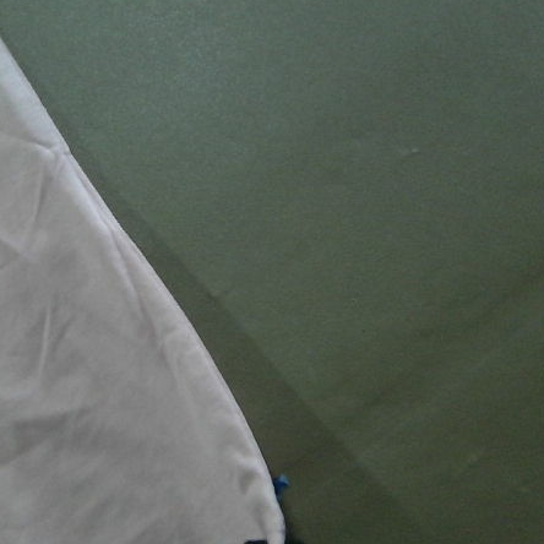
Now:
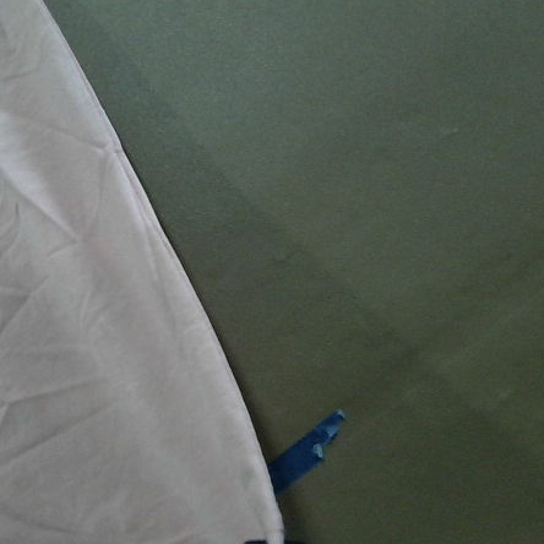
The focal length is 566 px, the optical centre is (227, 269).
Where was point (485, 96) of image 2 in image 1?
[448, 112]
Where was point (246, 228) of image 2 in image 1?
[177, 258]
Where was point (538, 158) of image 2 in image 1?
[507, 183]
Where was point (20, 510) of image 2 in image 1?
out of view
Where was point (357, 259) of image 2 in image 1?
[304, 296]
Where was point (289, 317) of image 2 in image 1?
[225, 364]
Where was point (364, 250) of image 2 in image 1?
[312, 286]
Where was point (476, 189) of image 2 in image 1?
[438, 217]
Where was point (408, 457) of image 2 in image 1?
[363, 533]
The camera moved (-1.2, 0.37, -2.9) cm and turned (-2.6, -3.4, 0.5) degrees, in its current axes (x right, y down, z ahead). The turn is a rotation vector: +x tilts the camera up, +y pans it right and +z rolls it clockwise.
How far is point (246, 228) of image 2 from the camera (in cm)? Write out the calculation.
Match in image 1: (177, 258)
Lens distortion: small
Without the rotation = (177, 258) rotated by (2.6, 3.4, -0.5) degrees = (210, 233)
Shift in x = 210 - 246 = -36 px
Pixels from centre = 210 - 227 = -17 px
Depth = (focal length * move right - pixels from centre * move ahead) / shift = (566 * (-1.2) - (-17) * (-2.9)) / (-36) = (-679.2 - 49.3) / (-36) = -728.5 / (-36) = 20.2 cm
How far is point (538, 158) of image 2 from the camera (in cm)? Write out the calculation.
Match in image 1: (507, 183)
Lens distortion: small
Without the rotation = (507, 183) rotated by (2.6, 3.4, -0.5) degrees = (552, 151)
Shift in x = 552 - 538 = 14 px
Pixels from centre = 552 - 227 = 325 px
Depth = (focal length * move right - pixels from centre * move ahead) / shift = (566 * (-1.2) - 325 * (-2.9)) / 14 = (-679.2 - (-942.5)) / 14 = 263.3 / 14 = 18.8 cm
